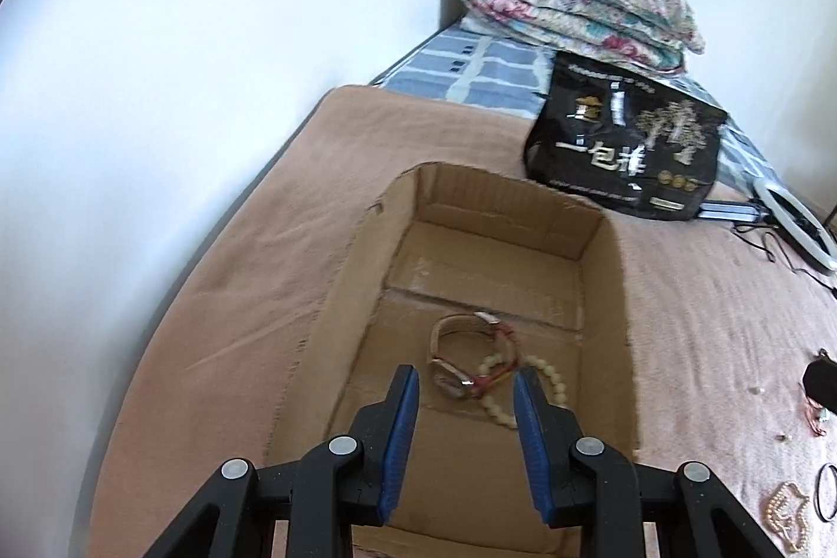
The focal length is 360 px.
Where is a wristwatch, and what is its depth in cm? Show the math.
Location: (463, 385)
Opposite edges: (429, 355), (519, 355)
Size in pixels = 519 − 429 = 90 px
Physical size ≈ 6.0 cm
Distance = focal length × physical size / size in pixels = 360 × 6.0 / 90 = 24.0 cm
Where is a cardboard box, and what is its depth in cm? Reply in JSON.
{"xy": [454, 238], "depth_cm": 30.6}
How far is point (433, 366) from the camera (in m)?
0.230
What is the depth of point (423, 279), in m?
0.275
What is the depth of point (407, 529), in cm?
16.8
